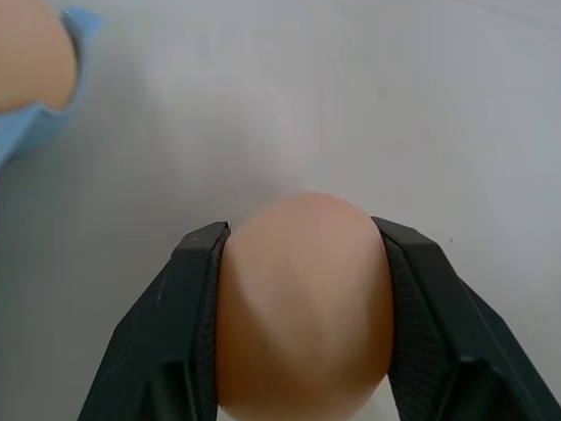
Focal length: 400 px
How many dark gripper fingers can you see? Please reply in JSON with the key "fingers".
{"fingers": 2}
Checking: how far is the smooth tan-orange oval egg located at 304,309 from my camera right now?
about 69 millimeters
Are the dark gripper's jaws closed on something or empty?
They are closed around a smooth, tan-orange, egg-like object.
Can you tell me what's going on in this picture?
A dark two-fingered gripper holds a smooth tan-orange egg above a plain pale grey surface, with part of another one in something light blue at the top left corner.
